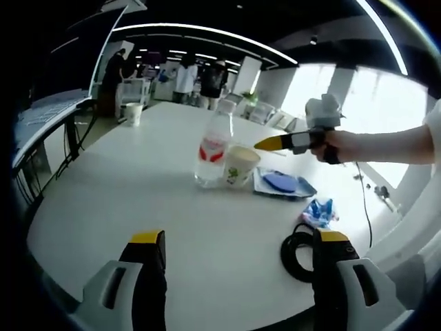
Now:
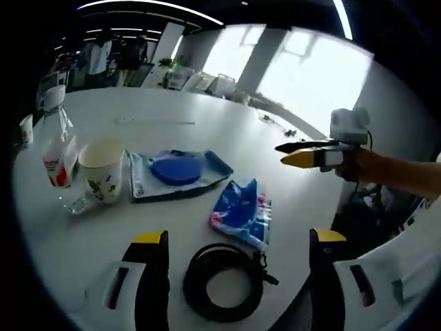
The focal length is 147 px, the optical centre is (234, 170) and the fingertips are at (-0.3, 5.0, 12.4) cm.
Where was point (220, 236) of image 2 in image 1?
[305, 227]
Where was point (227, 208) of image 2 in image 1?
[311, 213]
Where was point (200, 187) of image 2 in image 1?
[296, 196]
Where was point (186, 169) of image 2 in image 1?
[287, 184]
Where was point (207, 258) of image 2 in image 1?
[298, 235]
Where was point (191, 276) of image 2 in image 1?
[287, 243]
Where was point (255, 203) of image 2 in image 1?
[330, 213]
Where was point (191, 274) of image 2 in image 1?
[288, 242]
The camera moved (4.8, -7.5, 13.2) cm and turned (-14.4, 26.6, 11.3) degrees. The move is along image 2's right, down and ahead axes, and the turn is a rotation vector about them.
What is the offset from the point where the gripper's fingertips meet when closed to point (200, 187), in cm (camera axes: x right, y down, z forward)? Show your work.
Match in image 1: (296, 196)
Lens distortion: small
Corrected for the turn = (296, 196) rotated by (14.4, -26.6, -11.3) degrees = (224, 153)
Parallax in y = 153 - 187 = -34 px
Pixels from centre = 153 - 170 = -17 px
Depth = (focal length · move down - pixels from centre · move ahead) / parallax = (147 · (-7.5) - (-17) · 13.2) / (-34) = (-1102.5 - (-224.4)) / (-34) = -878.1 / (-34) = 25.8 cm
Right of the camera ≈ -6.1 cm
Down from the camera ≈ 3.1 cm
From the fingertips = (right, down, depth) - fingertips = (-6.1, 3.1, 25.8) - (-0.3, 5.0, 12.4) = (-5.8, -1.9, 13.4) cm
Between the fingers? no
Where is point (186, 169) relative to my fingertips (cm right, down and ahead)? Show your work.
Match in image 1: (287, 184)
Lens distortion: too large to triangulate
Depth ≈ 28.8 cm
Right of the camera ≈ -9.8 cm
Down from the camera ≈ 0.0 cm
From the fingertips = (right, down, depth) - fingertips = (-9.8, 0.0, 28.8) - (-0.3, 5.0, 12.4) = (-9.5, -5.0, 16.4) cm
Between the fingers? no
